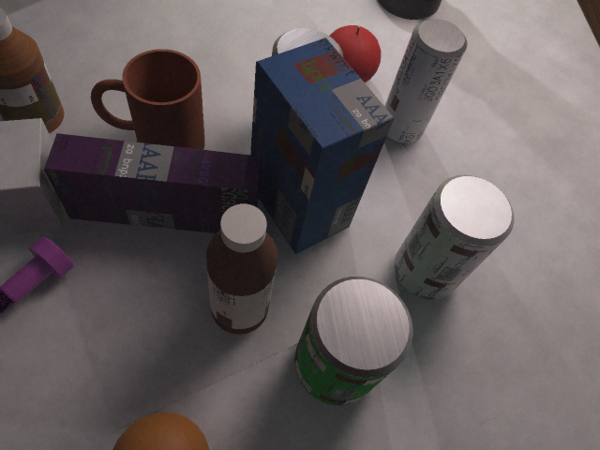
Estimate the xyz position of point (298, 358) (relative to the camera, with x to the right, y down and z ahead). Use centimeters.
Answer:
(-0.1, 10.9, 42.3)

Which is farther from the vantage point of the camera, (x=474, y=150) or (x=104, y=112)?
(x=474, y=150)

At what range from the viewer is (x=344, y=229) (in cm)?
52.4

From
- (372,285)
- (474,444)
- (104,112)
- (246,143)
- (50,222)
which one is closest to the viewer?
(372,285)

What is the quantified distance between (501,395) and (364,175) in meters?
0.232

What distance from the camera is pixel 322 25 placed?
0.674 m

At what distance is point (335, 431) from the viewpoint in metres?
0.430

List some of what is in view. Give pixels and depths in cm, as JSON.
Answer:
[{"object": "can", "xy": [352, 339], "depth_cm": 35.5}, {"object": "bottle", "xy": [241, 270], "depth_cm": 35.6}, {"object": "box", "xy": [314, 141], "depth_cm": 36.5}]

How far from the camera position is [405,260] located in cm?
47.6

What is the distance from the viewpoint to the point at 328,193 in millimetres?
429

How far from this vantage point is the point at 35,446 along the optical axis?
1.307 ft

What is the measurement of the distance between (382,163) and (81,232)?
0.319 meters

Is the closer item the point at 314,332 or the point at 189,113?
the point at 314,332

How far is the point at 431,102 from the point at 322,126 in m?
0.208

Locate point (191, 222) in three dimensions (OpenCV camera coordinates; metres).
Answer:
(-0.103, -0.002, 0.489)

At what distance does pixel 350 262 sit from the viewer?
508 mm

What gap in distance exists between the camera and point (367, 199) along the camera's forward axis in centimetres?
54.7

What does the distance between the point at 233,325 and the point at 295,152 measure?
157 mm
